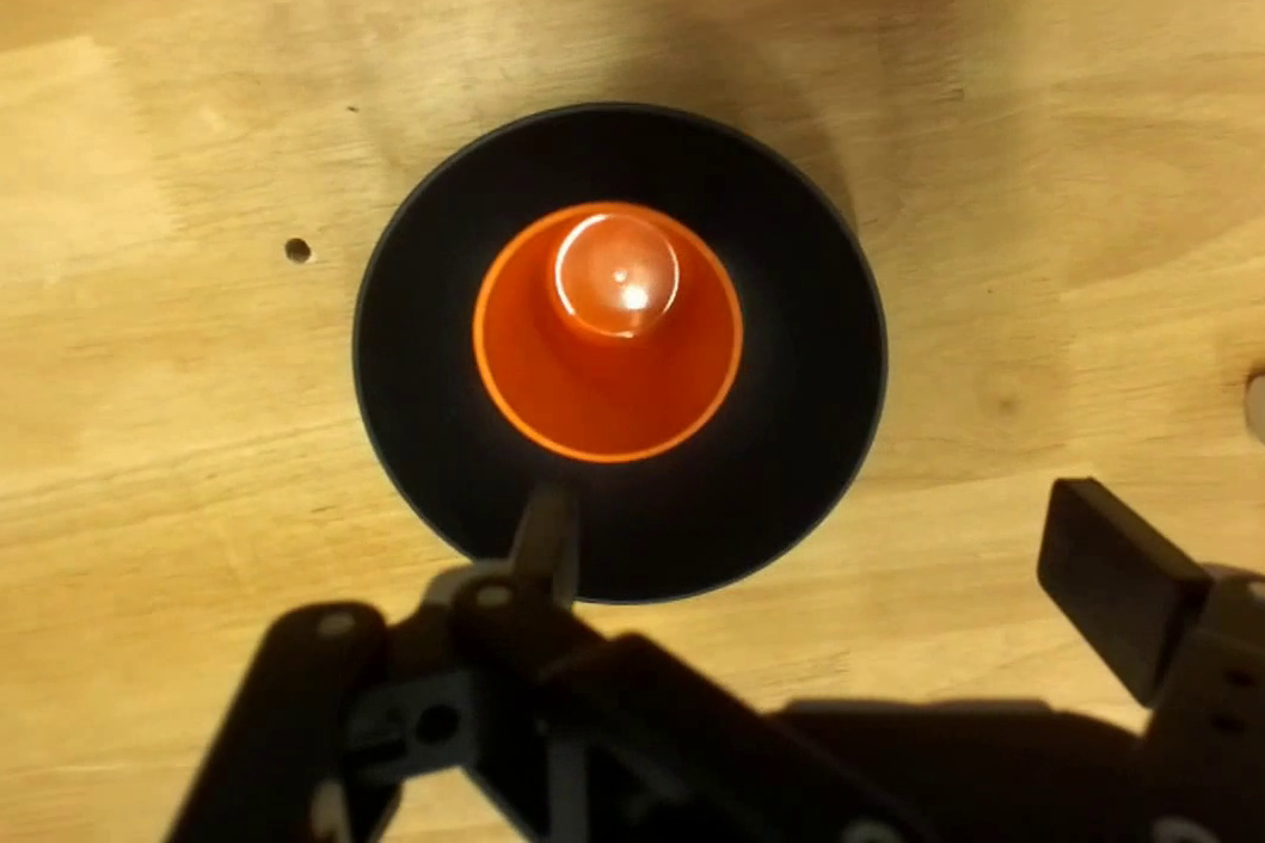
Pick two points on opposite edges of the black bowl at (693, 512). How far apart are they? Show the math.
Physical size ≈ 16.0 cm
Edge pixels: (371, 259), (869, 439)
Size in the image = sqrt((869 - 371)^2 + (439 - 259)^2) = 530 px
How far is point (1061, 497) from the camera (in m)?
0.157
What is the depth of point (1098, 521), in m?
0.142
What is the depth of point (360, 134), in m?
0.313
